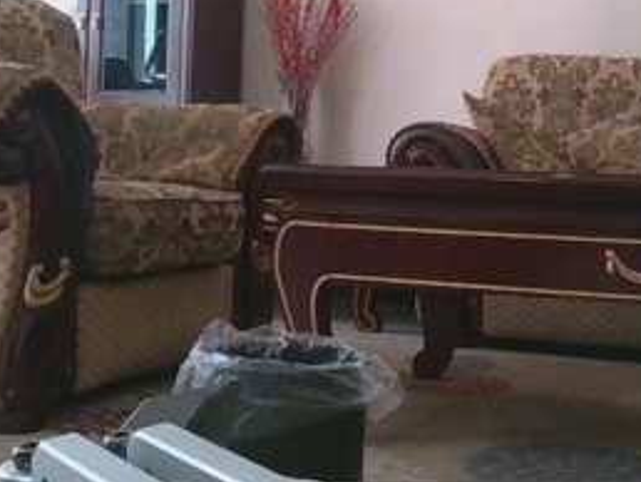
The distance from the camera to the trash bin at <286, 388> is 114 centimetres.
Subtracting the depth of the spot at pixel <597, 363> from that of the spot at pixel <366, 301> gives 43 centimetres.
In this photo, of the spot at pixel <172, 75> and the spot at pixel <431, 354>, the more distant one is the spot at pixel <172, 75>.
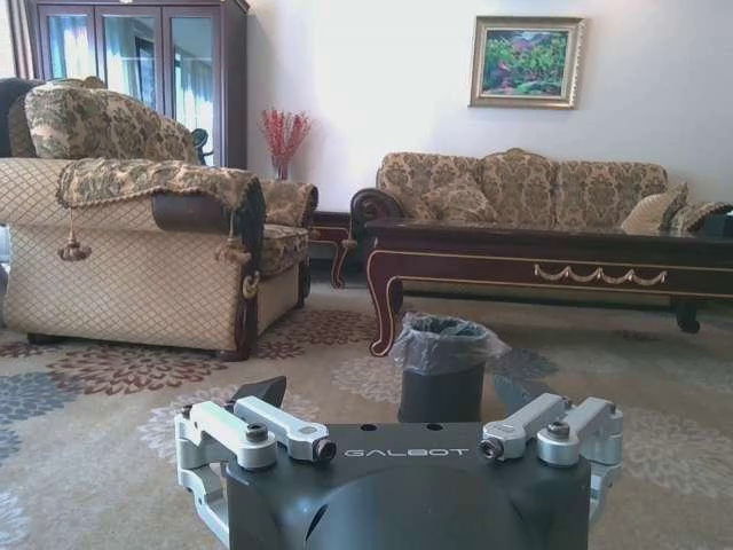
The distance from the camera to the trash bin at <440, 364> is 109 centimetres.
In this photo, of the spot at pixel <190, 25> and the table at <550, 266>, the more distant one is the spot at pixel <190, 25>.
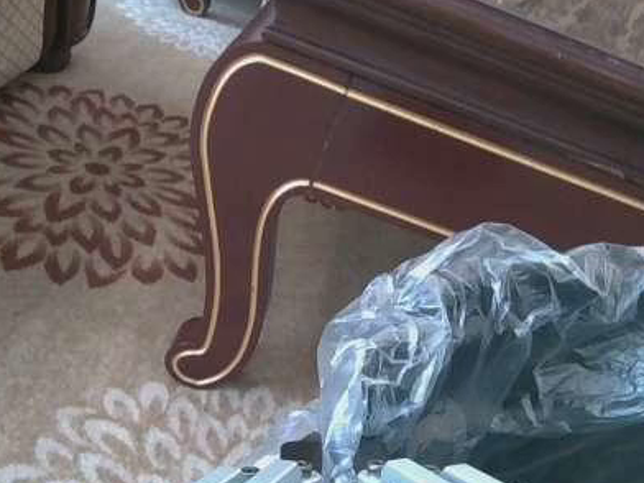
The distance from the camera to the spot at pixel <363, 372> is 20 centimetres.
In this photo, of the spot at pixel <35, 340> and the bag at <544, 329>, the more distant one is the spot at pixel <35, 340>.
